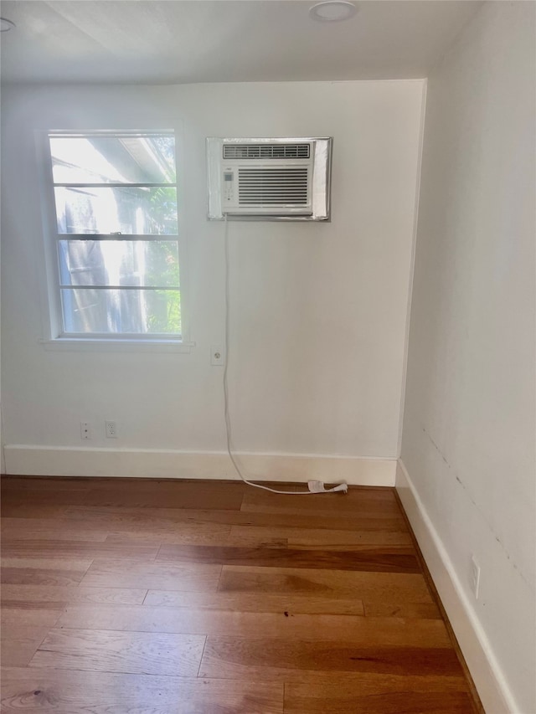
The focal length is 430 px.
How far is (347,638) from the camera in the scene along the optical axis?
1649mm

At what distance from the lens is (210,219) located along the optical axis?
2.47m

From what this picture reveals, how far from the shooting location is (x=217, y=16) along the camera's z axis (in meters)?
1.64

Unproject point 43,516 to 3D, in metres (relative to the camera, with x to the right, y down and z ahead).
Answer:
(-1.27, 0.90, 2.43)

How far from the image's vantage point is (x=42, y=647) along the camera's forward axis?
5.31 ft

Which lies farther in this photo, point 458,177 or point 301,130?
point 301,130

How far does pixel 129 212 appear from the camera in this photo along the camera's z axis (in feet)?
8.57

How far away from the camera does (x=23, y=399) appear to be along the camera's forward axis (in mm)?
2779

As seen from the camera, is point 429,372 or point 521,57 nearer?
point 521,57

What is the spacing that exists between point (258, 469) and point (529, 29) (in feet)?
7.90

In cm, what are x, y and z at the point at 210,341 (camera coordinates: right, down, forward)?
(-35, -9, 263)

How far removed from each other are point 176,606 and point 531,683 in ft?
4.22

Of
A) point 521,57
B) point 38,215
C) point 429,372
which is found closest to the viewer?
point 521,57

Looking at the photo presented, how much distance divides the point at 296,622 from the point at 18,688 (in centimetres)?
100

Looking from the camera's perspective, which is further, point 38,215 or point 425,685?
point 38,215

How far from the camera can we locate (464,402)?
5.45 ft

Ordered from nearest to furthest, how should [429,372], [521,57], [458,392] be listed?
[521,57]
[458,392]
[429,372]

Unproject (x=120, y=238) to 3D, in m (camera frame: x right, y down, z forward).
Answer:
(-0.90, -0.72, 2.63)

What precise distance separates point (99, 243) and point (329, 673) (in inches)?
97.7

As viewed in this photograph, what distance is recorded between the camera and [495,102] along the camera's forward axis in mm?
1452

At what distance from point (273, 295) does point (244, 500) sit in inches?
48.6

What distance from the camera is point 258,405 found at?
2699 millimetres

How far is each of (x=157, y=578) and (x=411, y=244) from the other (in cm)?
217
